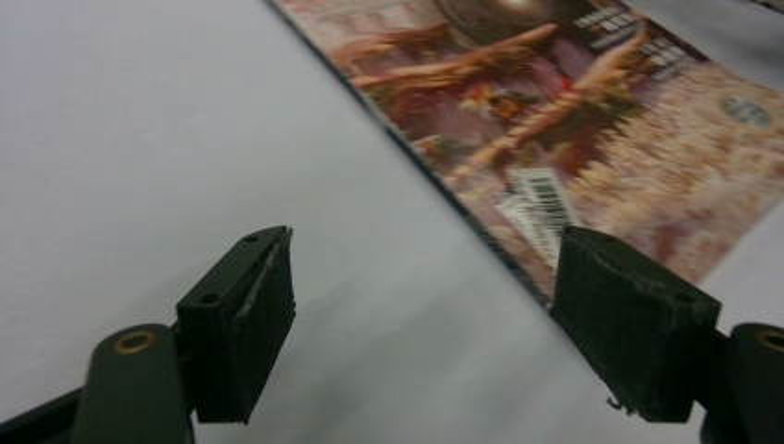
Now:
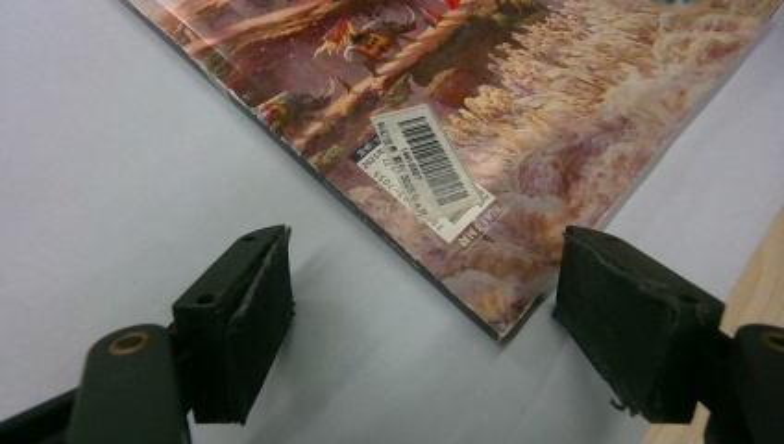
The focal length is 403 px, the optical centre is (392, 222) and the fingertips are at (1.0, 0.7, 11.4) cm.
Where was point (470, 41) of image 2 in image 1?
[583, 122]
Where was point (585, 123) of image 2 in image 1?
[677, 208]
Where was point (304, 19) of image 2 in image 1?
[449, 76]
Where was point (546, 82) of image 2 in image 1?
[644, 168]
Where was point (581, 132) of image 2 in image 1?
[674, 215]
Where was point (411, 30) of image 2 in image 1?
[535, 103]
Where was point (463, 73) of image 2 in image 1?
[578, 147]
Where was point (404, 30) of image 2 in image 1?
[529, 102]
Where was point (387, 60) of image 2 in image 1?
[516, 124]
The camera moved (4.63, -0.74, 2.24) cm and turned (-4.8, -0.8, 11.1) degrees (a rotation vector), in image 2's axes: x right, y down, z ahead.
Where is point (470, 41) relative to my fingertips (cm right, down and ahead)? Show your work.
Same point in image 1: (583, 122)
Lens distortion: small
With the camera's turn undone = (583, 122) rotated by (4.8, 0.8, -11.1) degrees = (569, 48)
Parallax in x = 569 − 470 = 99 px
Pixels from centre = 569 − 392 = 177 px
Depth = (focal length × move right − pixels from centre × move ahead) ÷ parallax = (403 × 4.63 − 177 × 2.24) ÷ 99 = (1865.89 − 396.48) ÷ 99 = 1469.41 ÷ 99 = 14.8 cm
Right of the camera = (x − centre x) × depth ÷ focal length = (470 − 392) × 14.8 ÷ 403 = 2.9 cm
Down from the camera = (y − centre y) × depth ÷ focal length = (41 − 222) × 14.8 ÷ 403 = -6.6 cm
Offset = (right, down, depth) − fingertips = (2.9, -6.6, 14.8) − (1.0, 0.7, 11.4) = (1.9, -7.3, 3.4) cm
Would closing now pinch that exact spot? no
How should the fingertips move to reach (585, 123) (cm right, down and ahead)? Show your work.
Same point in image 1: (677, 208)
Lens distortion: small
With the camera's turn undone = (677, 208) rotated by (4.8, 0.8, -11.1) degrees = (678, 117)
Parallax in x = 678 − 585 = 93 px
Pixels from centre = 678 − 392 = 286 px
Depth = (focal length × move right − pixels from centre × move ahead) ÷ parallax = (403 × 4.63 − 286 × 2.24) ÷ 93 = (1865.89 − 640.64) ÷ 93 = 1225.25 ÷ 93 = 13.2 cm
Right of the camera = (x − centre x) × depth ÷ focal length = (585 − 392) × 13.2 ÷ 403 = 6.3 cm
Down from the camera = (y − centre y) × depth ÷ focal length = (123 − 222) × 13.2 ÷ 403 = -3.2 cm
Offset = (right, down, depth) − fingertips = (6.3, -3.2, 13.2) − (1.0, 0.7, 11.4) = (5.3, -3.9, 1.8) cm
Would closing now pinch that exact spot? no
